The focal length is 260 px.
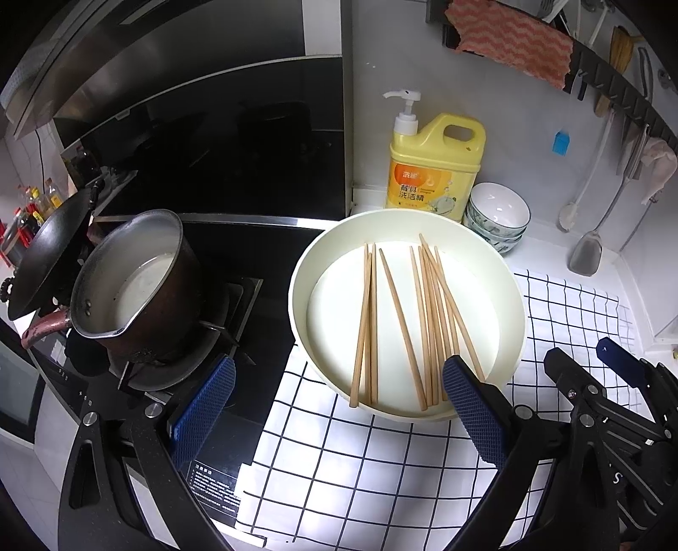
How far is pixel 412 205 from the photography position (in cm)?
38.8

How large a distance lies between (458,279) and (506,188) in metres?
0.207

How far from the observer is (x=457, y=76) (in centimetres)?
27.2

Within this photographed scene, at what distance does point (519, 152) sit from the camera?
13.27 inches

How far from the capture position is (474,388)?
8.1 cm

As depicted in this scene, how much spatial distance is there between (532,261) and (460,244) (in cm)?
20.7

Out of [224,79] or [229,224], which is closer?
[224,79]

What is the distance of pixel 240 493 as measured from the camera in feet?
0.676

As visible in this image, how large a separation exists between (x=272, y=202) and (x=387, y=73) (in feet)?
0.990

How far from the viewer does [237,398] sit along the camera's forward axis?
0.288m

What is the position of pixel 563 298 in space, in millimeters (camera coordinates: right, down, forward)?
(412, 28, 346)

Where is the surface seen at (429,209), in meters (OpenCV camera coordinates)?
(0.145, -0.118, 0.388)

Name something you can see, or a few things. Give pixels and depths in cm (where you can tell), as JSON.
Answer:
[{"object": "pot", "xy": [131, 288], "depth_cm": 30.5}, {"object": "wok", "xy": [47, 254]}, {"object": "wide cream basin", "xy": [511, 293], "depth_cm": 29.1}]

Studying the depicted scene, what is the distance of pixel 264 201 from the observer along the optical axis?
44.9 cm

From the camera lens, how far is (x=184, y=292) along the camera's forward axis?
9.82 inches

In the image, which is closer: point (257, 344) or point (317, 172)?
point (257, 344)

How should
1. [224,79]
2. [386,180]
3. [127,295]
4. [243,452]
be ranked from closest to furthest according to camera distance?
[243,452], [224,79], [127,295], [386,180]

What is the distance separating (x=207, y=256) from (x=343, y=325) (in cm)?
29.1
